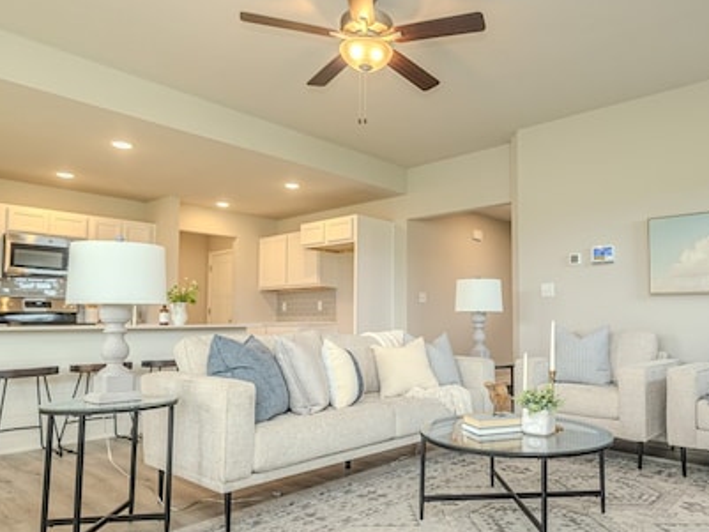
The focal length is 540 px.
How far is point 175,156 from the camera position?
534cm

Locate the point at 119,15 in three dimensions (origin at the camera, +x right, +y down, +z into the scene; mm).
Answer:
(-1357, -1474, 3478)

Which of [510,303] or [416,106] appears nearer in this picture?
[416,106]

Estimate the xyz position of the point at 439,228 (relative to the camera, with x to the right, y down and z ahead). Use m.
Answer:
(1.11, -0.47, 6.91)

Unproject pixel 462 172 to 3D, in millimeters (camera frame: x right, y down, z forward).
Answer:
(1211, -1030, 5934)

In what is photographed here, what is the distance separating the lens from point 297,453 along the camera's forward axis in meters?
2.69

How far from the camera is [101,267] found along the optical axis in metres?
2.53

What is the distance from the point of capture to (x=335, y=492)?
2.97 metres

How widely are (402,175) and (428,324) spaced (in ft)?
6.10

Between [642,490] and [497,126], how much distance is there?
3403 mm

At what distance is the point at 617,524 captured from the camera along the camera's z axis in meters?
2.34

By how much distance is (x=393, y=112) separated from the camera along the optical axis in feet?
15.7

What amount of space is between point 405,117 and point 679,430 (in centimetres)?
333

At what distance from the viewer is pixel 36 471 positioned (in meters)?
3.73

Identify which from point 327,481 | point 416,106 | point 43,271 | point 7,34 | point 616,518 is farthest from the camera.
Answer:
point 43,271

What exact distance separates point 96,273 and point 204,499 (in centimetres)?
134

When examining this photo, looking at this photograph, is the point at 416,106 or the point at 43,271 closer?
the point at 416,106

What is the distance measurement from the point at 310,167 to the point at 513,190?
6.66 ft

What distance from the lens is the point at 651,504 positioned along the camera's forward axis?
101 inches

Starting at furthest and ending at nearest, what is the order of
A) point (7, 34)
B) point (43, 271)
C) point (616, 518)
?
point (43, 271)
point (7, 34)
point (616, 518)

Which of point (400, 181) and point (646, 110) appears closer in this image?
point (646, 110)

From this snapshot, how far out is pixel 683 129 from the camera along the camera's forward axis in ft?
13.2

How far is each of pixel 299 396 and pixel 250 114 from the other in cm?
292
